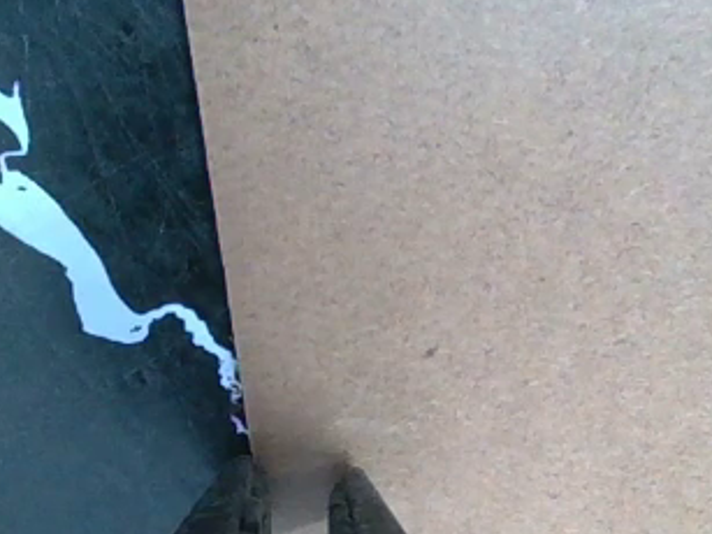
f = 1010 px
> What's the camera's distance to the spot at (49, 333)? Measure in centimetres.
13.0 centimetres
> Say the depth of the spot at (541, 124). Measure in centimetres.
12.6 centimetres
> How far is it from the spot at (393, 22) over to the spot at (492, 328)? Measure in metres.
0.046 metres
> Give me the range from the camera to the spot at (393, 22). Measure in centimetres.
11.6 centimetres
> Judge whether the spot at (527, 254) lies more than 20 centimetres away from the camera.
No
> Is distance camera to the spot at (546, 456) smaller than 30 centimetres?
Yes
